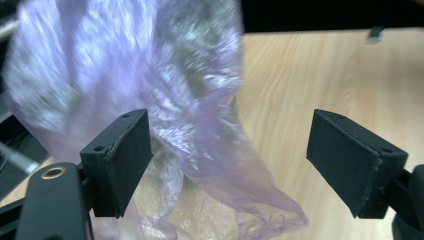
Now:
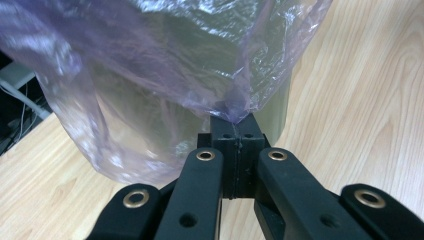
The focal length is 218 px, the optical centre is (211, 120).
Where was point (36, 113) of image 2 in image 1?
[7, 156]
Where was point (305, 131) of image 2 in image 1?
[280, 159]
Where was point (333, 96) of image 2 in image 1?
[299, 130]
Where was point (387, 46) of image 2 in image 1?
[334, 89]
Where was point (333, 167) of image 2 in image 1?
[303, 186]
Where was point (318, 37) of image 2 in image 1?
[283, 82]
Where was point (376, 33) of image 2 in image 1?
[325, 79]
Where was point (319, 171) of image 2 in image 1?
[293, 190]
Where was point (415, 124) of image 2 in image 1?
hidden
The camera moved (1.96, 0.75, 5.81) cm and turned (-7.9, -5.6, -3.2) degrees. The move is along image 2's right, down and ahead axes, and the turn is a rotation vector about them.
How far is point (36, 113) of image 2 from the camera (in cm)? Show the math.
In image 1: (7, 156)
Lens distortion: small
Corrected for the turn = (7, 156) rotated by (7.9, 5.6, 3.2) degrees = (45, 114)
Parallax in x = 45 - 36 = 9 px, too small to triangulate
Depth ~ 155.8 cm
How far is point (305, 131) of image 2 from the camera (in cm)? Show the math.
In image 1: (280, 159)
Lens distortion: small
Corrected for the turn = (280, 159) rotated by (7.9, 5.6, 3.2) degrees = (301, 134)
Parallax in x = 301 - 305 = -4 px, too small to triangulate
Depth ~ 23.4 cm
